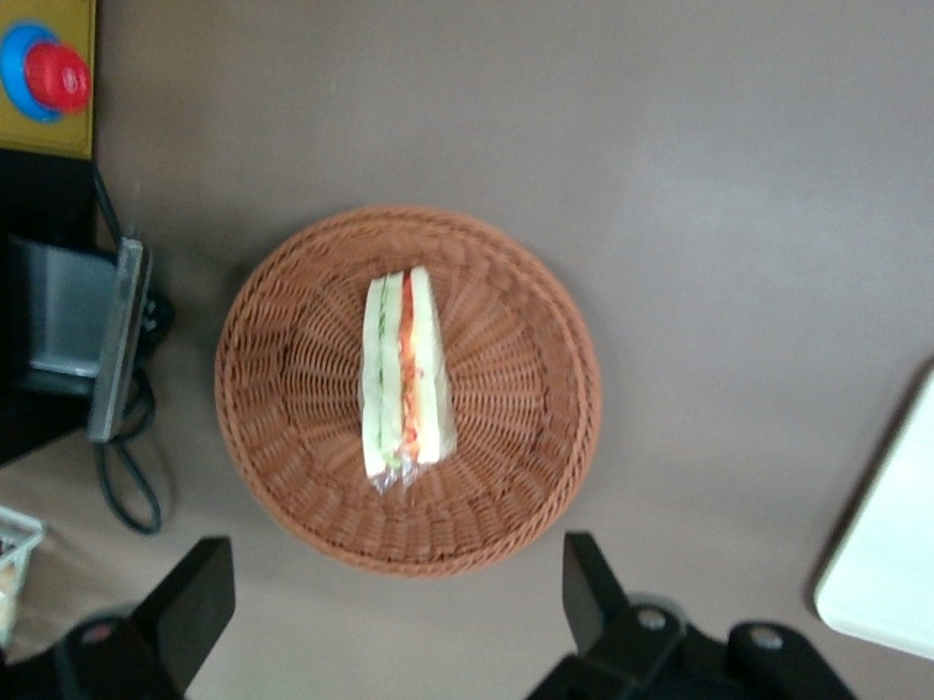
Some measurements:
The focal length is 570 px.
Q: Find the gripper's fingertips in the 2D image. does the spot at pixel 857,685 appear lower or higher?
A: Lower
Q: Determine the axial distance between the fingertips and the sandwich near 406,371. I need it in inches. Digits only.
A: 8.7
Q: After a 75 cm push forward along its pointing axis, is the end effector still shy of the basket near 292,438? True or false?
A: False
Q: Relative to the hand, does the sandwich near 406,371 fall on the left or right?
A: left
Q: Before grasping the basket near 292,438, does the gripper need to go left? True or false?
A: True
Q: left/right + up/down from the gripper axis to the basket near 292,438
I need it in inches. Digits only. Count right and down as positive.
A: -5.5, 2.7
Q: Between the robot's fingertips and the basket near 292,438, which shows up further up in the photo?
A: The basket near 292,438
